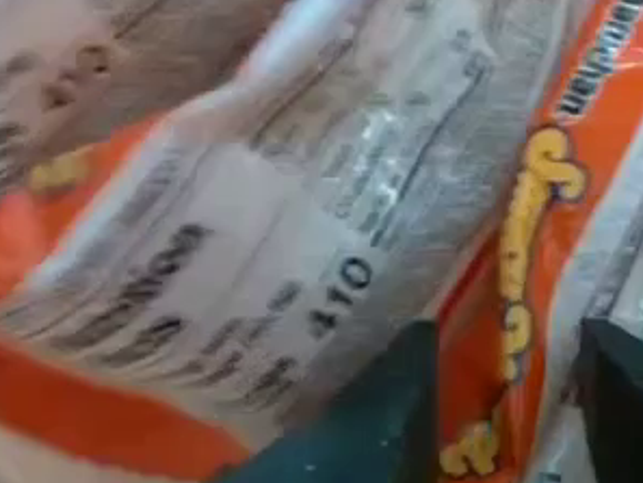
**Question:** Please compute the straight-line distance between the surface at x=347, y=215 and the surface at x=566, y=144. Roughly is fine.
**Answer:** 0.03 m

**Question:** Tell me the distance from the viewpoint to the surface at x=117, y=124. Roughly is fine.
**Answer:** 0.12 m

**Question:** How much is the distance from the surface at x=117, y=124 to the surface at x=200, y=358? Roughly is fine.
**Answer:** 0.05 m

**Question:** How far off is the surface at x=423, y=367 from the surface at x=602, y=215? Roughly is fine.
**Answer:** 0.03 m

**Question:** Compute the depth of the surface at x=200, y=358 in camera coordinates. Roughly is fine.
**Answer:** 0.10 m

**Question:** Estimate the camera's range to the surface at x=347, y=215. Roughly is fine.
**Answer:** 0.10 m

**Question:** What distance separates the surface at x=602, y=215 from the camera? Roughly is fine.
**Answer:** 0.09 m

